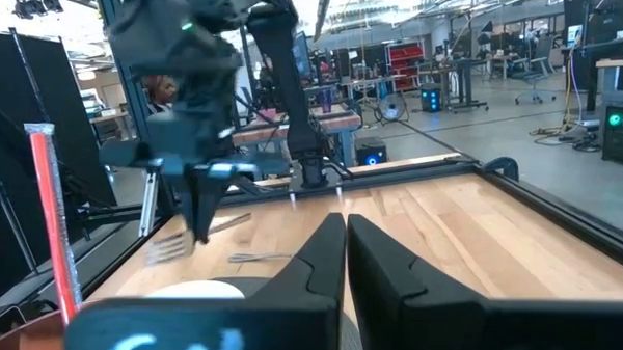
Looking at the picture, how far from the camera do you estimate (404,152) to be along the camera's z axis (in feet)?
11.240

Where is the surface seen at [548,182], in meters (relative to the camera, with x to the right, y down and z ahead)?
(1.880, 0.058, 2.645)

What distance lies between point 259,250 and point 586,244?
0.482 meters

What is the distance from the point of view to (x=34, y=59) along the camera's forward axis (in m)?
2.354

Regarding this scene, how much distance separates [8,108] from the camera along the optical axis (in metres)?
2.075

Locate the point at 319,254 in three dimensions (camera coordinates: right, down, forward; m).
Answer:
(0.002, 0.018, 0.075)

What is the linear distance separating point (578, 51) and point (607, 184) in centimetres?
171.6

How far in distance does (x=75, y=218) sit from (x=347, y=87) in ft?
13.509

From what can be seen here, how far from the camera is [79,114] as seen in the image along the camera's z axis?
9.111 feet

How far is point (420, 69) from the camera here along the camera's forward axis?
15.102 ft

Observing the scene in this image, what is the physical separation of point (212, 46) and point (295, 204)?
1.699 ft

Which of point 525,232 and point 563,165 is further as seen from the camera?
point 563,165

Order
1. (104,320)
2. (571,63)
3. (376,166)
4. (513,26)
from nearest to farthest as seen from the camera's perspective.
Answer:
(104,320)
(376,166)
(571,63)
(513,26)

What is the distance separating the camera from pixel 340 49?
14.659ft

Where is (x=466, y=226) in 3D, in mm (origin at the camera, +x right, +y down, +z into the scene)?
(253, 85, 547)

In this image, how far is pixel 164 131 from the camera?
33.1 cm

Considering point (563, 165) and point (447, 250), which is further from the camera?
point (563, 165)

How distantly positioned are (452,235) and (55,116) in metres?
2.896

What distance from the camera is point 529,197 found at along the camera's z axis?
0.582 metres

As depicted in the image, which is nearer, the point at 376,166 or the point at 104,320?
the point at 104,320

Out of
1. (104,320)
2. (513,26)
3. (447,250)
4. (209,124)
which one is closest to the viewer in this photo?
(104,320)

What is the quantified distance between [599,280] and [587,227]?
108 millimetres

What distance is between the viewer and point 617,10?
3104mm
